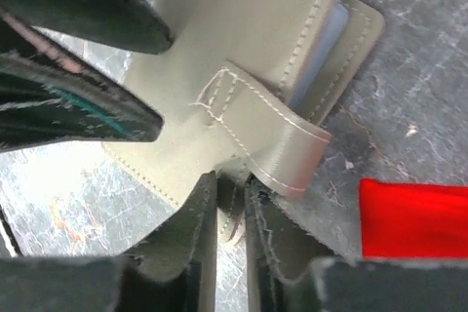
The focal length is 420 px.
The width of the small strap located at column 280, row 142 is 2.0 centimetres.
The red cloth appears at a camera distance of 12.7 centimetres.
